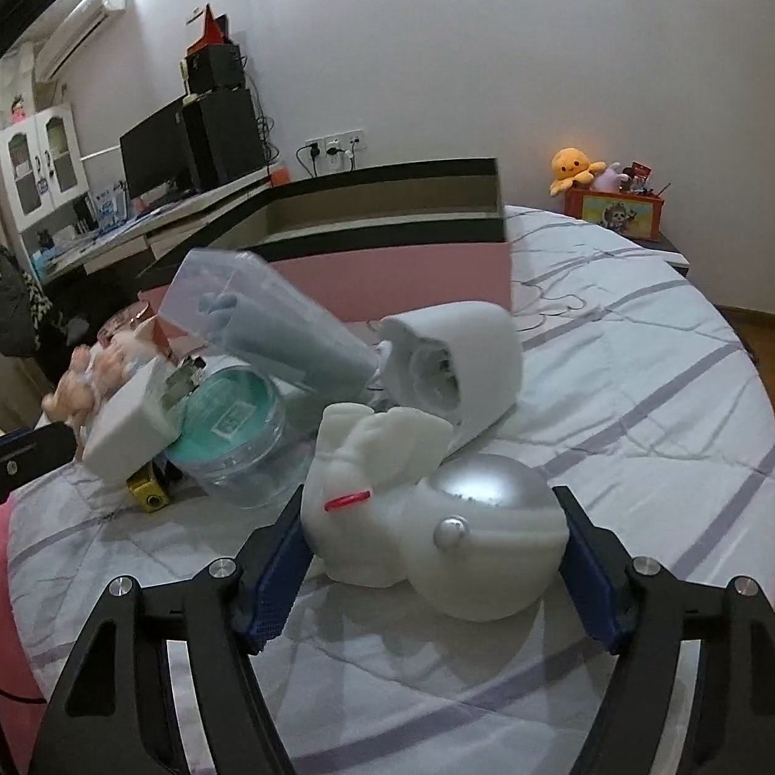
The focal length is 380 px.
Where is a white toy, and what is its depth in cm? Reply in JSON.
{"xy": [450, 364], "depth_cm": 12.7}
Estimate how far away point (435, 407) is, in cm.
13.6
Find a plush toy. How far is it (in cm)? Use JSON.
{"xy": [570, 166], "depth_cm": 98.9}
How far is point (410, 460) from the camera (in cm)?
9.8
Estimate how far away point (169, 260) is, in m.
0.253
